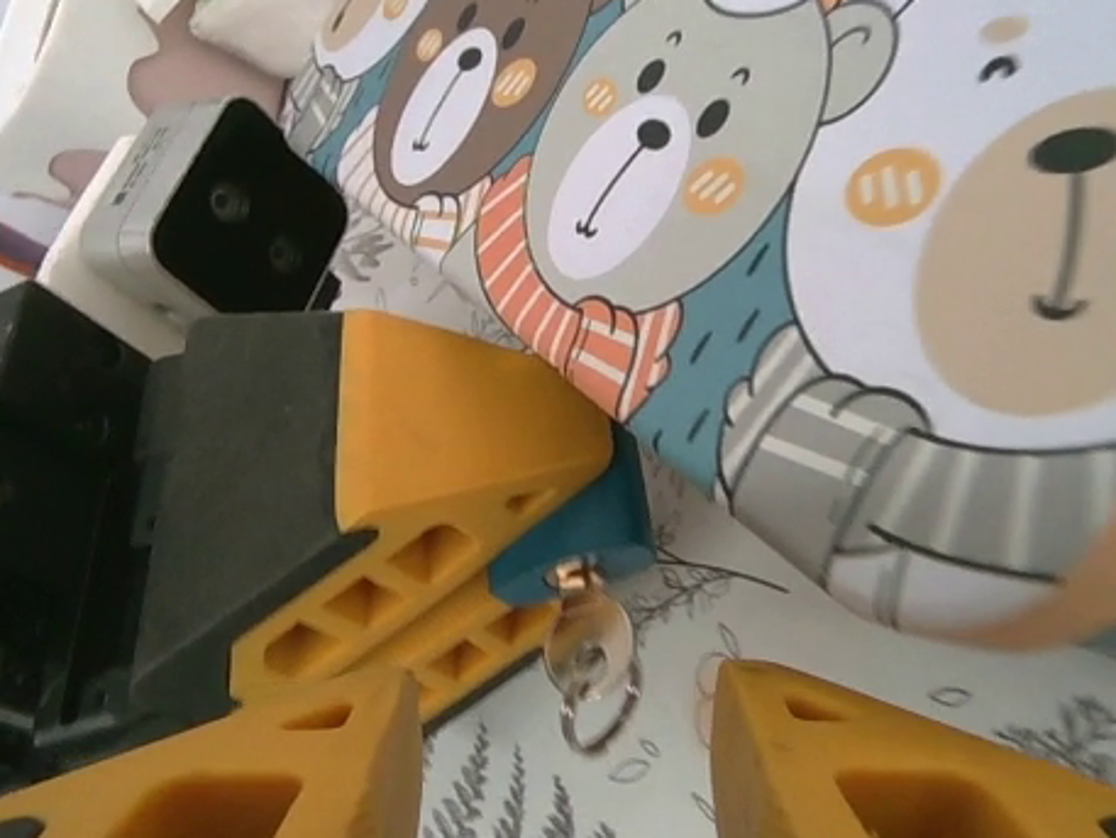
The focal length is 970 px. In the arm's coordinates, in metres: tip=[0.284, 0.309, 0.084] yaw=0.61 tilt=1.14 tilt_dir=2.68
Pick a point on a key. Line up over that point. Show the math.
Key: at (577, 643)
Where the gripper would land: (572, 718)
Error right in the picture ≈ -0.044 m
Error up in the picture ≈ 0.019 m
Picture right, in the arm's axes = (cos(yaw), sin(yaw)) = (cos(0.61), sin(0.61)) = (0.820, 0.573)
Picture up, in the arm's axes = (-sin(yaw), cos(yaw)) = (-0.573, 0.820)
Move = error right × picture right + error up × picture up = -0.044 × (0.820, 0.573) + 0.019 × (-0.573, 0.820) = (-0.047, -0.010) m
Target = tip + move = (0.284, 0.309) + (-0.047, -0.010) = (0.237, 0.299) m
Distance to move = √((-0.047)² + (-0.010)²) = 0.048 m
Lined up before the move (within 0.02 m)? 0.048 ≥ 0.02, so no
